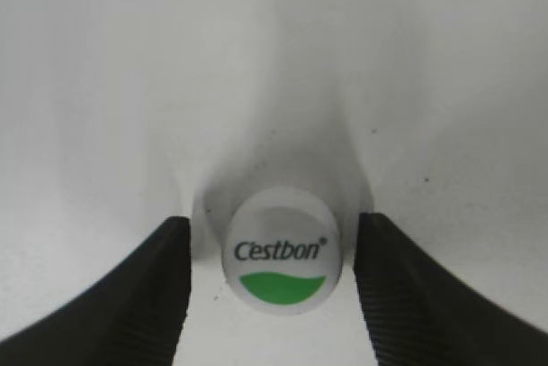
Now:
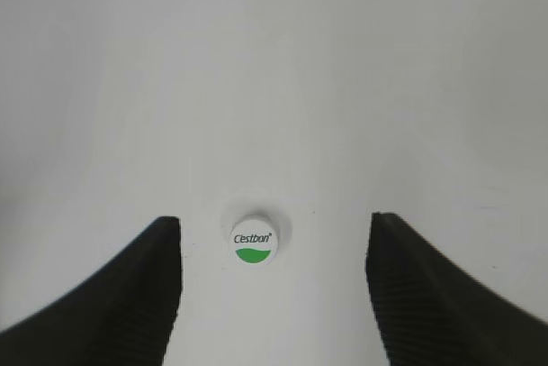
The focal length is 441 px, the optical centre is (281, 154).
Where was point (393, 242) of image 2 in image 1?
on the gripper
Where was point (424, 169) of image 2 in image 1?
out of view
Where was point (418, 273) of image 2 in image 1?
on the gripper
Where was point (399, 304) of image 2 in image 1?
on the gripper
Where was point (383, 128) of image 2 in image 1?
out of view
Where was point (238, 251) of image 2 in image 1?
[244, 280]
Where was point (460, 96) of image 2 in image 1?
out of view
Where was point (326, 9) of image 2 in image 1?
out of view
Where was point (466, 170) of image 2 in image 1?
out of view
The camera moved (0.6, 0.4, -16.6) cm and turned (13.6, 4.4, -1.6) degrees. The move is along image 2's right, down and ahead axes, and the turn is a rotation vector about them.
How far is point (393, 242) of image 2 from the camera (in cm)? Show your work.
In image 1: it moves with the camera, so can't triangulate
Depth ≈ 10.0 cm
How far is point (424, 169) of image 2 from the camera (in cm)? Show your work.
In image 1: out of view, so can't triangulate
Depth ≈ 28.7 cm
